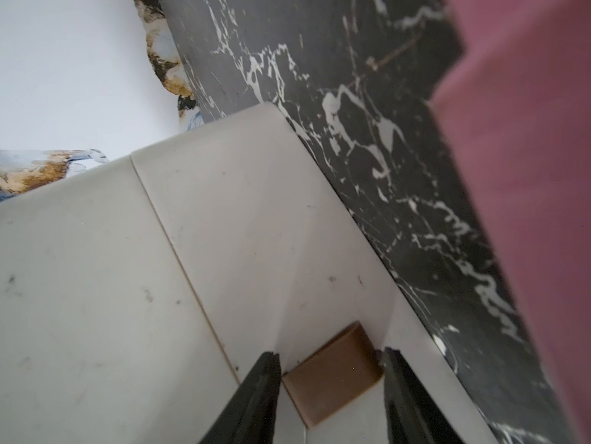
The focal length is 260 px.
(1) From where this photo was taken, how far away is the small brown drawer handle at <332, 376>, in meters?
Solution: About 0.101 meters
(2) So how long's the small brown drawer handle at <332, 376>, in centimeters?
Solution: About 3.7 centimeters
